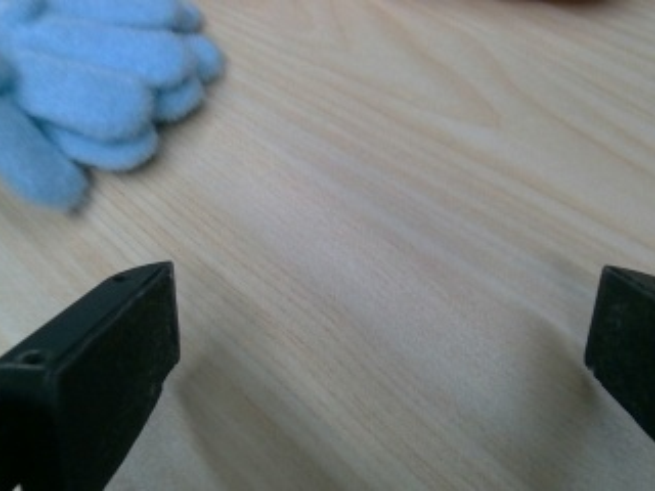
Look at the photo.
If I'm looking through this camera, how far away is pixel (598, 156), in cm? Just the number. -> 12.9
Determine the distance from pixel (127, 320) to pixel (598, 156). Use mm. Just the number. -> 132
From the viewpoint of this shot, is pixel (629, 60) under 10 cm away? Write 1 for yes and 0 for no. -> 0
